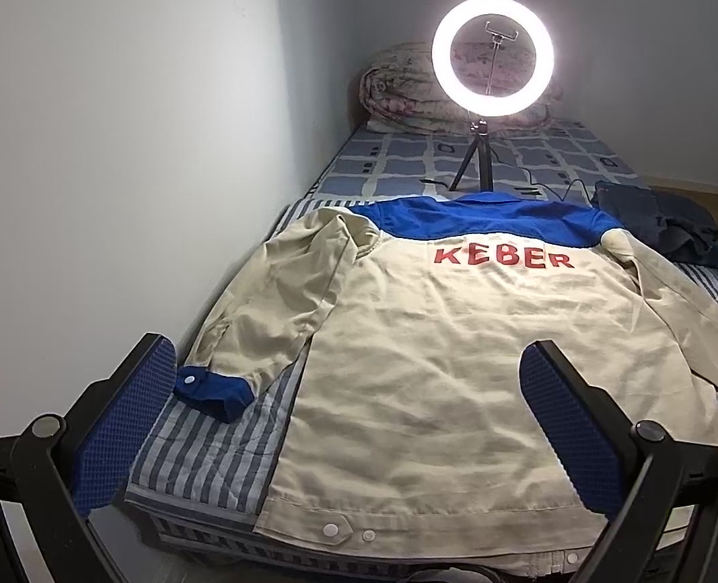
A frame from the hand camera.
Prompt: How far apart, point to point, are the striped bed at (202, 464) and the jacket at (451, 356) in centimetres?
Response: The distance separating the striped bed at (202, 464) and the jacket at (451, 356) is roughly 34.3 centimeters.

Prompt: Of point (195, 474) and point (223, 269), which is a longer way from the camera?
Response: Between point (223, 269) and point (195, 474), the one that lies farther from the camera is point (223, 269).

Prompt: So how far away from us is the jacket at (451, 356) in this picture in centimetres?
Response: The distance from the camera to the jacket at (451, 356) is 54.9 centimeters.

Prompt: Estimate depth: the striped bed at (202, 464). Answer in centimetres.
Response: The striped bed at (202, 464) has a depth from the camera of 42.0 centimeters.

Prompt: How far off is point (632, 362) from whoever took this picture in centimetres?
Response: The camera sees point (632, 362) at a depth of 49.1 centimeters.

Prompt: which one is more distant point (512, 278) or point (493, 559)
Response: Given point (512, 278) and point (493, 559), the farther one from the lens is point (512, 278).

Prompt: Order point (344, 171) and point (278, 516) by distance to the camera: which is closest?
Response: In this photo, of point (344, 171) and point (278, 516), the one closer to the camera is point (278, 516).

